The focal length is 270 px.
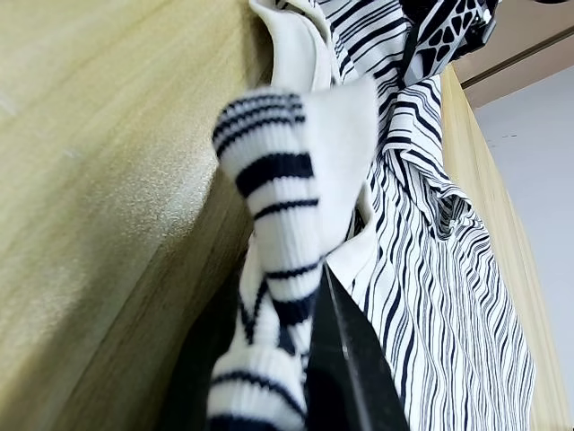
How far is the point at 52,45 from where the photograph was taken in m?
0.071

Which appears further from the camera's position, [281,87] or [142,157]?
[281,87]

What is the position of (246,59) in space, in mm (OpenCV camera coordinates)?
(-18, -78, 124)

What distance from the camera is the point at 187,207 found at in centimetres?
8.8

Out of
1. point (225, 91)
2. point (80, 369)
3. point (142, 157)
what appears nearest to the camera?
point (80, 369)

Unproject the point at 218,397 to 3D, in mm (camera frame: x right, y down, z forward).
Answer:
(-12, 30, 50)

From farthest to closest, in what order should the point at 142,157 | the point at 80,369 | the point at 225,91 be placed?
the point at 225,91 > the point at 142,157 > the point at 80,369

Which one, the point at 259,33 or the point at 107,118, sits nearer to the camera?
the point at 107,118

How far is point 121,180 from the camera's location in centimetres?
7.6

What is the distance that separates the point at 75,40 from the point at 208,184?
0.173ft

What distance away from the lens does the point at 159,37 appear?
0.095 metres

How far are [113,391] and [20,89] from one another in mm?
75

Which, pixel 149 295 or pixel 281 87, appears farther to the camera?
pixel 281 87

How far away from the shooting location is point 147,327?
72mm

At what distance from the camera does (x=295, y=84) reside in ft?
0.405

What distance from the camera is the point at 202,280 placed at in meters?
0.086

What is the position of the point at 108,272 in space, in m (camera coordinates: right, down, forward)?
(-0.045, 0.010, 0.069)

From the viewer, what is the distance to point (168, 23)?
99 mm

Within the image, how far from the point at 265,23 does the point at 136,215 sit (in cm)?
11.3

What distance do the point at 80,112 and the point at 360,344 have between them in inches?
3.62

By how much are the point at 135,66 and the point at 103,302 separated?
72 millimetres

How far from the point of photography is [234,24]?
12.4 cm

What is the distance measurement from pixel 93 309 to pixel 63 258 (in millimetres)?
14
